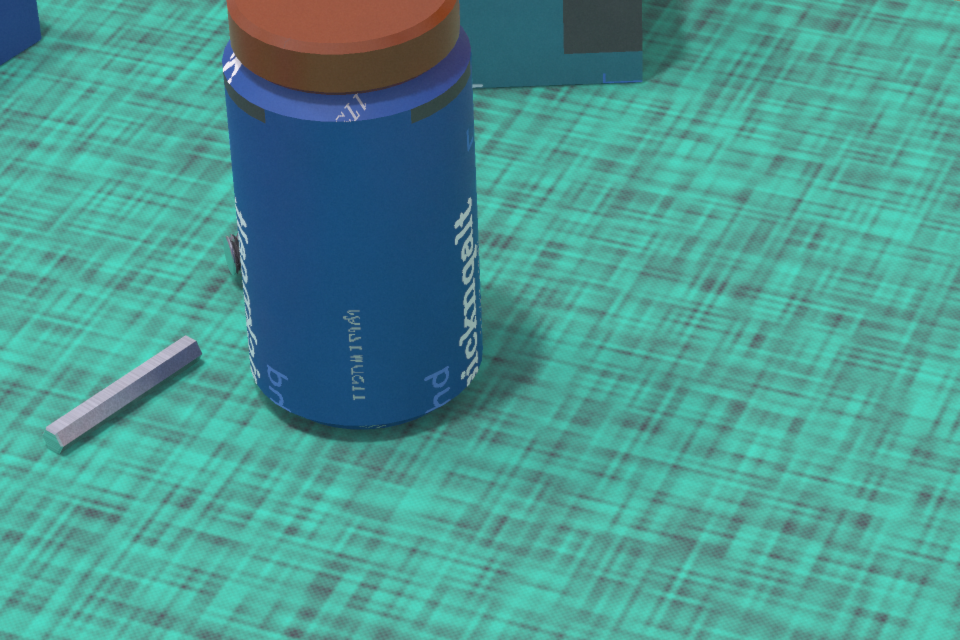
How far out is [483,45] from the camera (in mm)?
993

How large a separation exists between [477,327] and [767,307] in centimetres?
8.9

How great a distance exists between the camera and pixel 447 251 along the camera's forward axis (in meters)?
0.838

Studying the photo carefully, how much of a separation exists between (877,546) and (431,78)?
16.4cm

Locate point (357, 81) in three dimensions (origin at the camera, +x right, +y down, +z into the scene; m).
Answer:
(-0.030, -0.059, 0.798)

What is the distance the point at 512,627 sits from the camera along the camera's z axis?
80.0 cm

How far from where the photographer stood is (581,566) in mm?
818

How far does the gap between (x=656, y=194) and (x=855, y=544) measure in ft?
0.549

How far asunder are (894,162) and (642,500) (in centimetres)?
17.6

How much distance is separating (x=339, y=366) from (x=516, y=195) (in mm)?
128

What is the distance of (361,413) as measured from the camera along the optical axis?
856 mm

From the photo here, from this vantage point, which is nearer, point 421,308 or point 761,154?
point 421,308

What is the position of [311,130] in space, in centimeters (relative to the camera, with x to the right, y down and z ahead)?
(-4.2, -4.7, 80.4)

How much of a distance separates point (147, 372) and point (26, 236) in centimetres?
8.9

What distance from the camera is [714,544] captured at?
32.42 inches

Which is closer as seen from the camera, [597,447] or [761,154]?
[597,447]

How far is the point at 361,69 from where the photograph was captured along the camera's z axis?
0.796m

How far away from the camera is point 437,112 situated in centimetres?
81.2

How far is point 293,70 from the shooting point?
798 mm

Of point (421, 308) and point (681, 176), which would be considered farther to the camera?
point (681, 176)

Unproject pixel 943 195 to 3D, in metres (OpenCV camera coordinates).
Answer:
(0.136, -0.037, 0.948)
